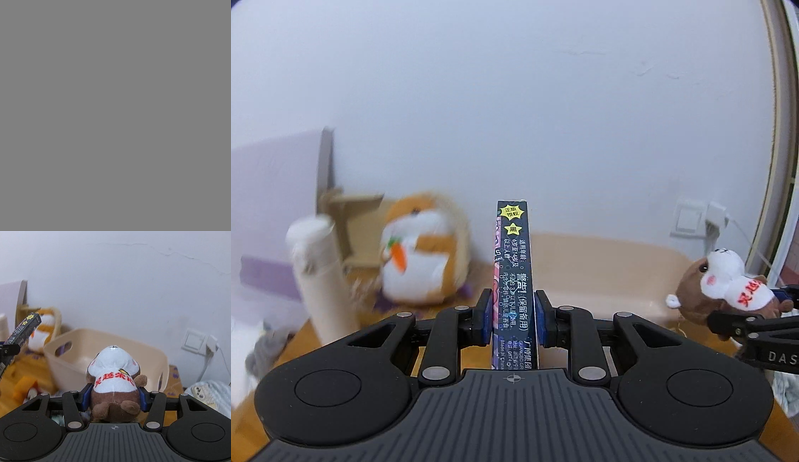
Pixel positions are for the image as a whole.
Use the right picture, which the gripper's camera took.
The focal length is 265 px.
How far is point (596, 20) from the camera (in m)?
0.380
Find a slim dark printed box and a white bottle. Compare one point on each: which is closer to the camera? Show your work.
Slim dark printed box: at (513, 263), depth ≈ 14.5 cm
White bottle: at (319, 270), depth ≈ 22.6 cm
Comparison: 14.5 < 22.6
Closer: slim dark printed box
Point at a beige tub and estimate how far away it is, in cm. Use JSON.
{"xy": [603, 280], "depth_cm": 43.6}
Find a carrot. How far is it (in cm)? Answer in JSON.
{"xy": [399, 257], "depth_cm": 35.2}
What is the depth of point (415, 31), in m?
0.377
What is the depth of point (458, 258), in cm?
37.7
